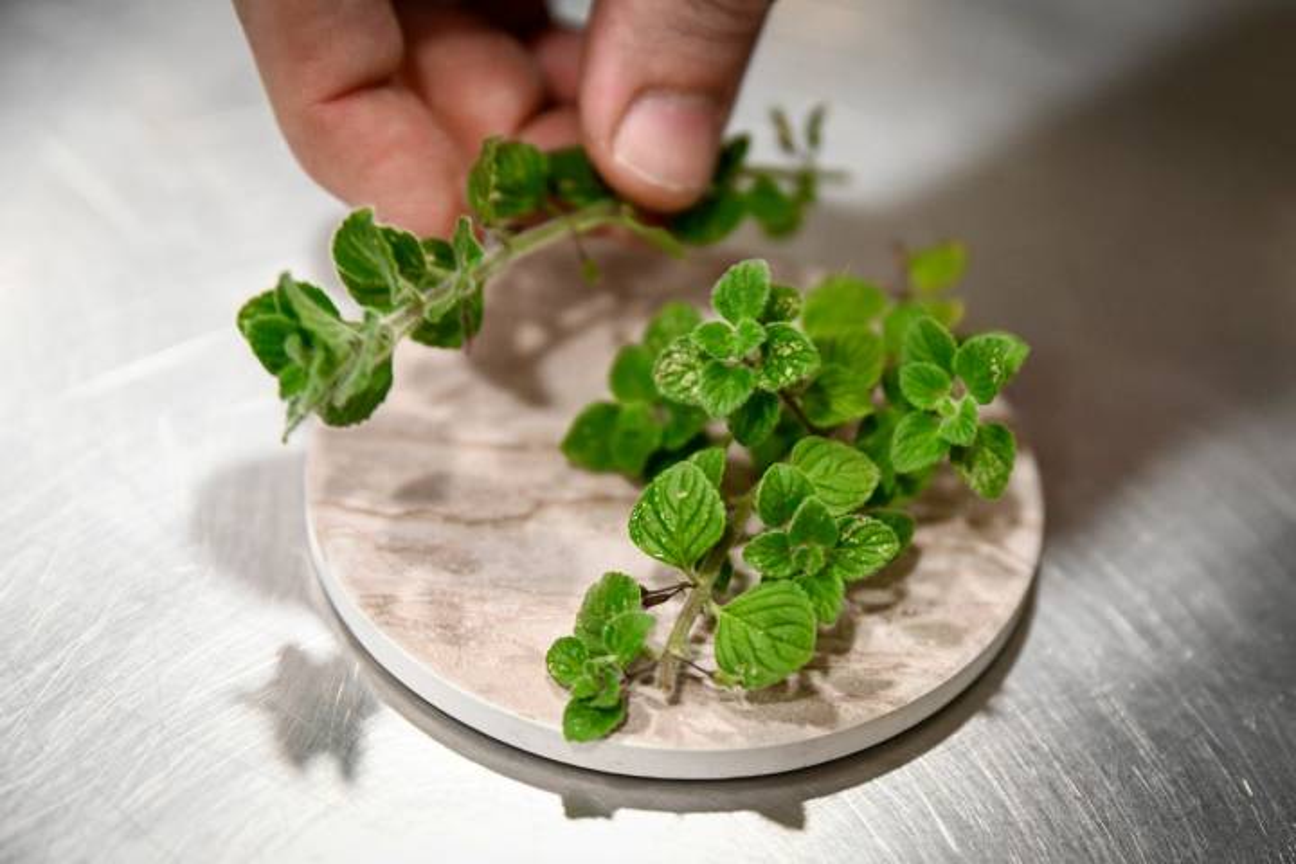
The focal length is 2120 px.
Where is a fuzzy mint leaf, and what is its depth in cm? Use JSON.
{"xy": [765, 634], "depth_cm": 27.7}
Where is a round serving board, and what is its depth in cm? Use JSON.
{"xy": [544, 531], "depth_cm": 31.5}
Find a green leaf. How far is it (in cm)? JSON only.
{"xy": [677, 517], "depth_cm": 28.2}
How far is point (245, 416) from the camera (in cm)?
35.1
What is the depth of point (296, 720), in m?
0.308
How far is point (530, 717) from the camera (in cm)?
28.9
